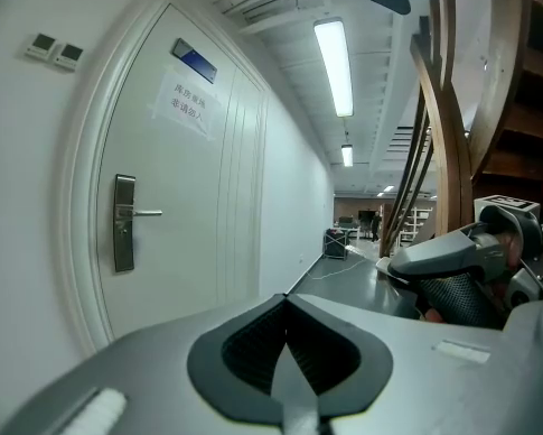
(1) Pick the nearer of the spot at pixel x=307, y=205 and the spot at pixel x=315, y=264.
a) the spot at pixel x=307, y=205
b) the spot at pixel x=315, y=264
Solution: a)
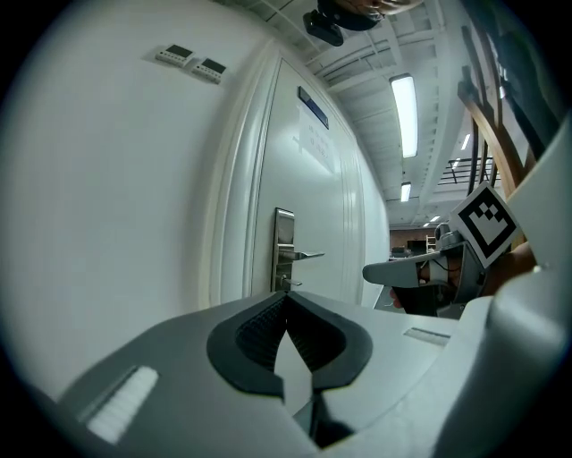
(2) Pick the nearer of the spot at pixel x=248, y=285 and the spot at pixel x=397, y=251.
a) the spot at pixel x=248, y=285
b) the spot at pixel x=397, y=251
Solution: a)
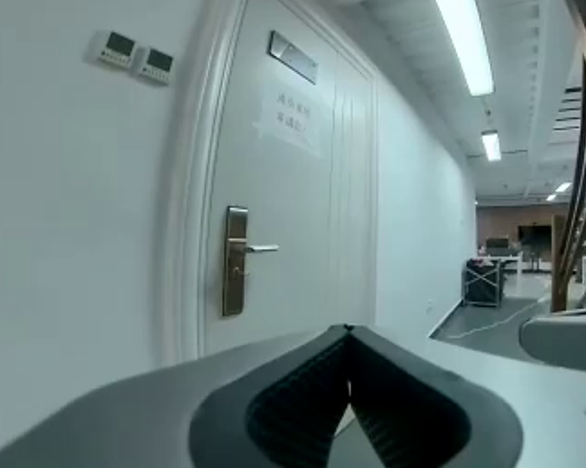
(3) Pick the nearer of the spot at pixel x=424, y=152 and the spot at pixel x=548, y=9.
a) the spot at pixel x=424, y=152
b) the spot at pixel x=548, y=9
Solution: b)
